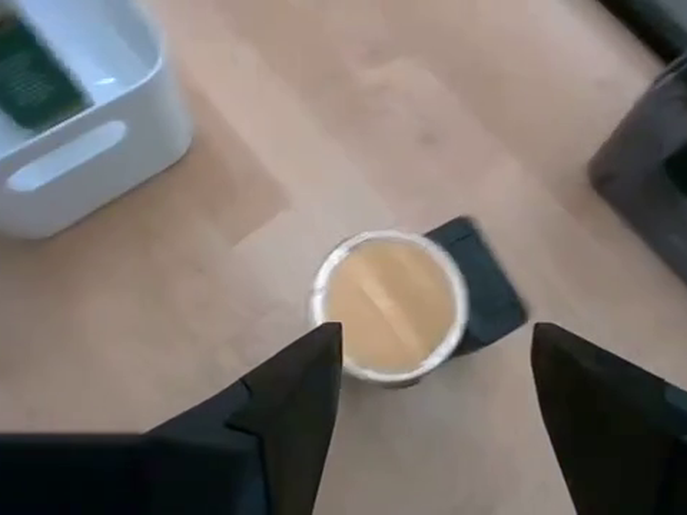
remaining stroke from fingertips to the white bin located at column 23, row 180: 12.7 cm
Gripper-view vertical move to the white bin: up
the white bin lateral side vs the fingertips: left
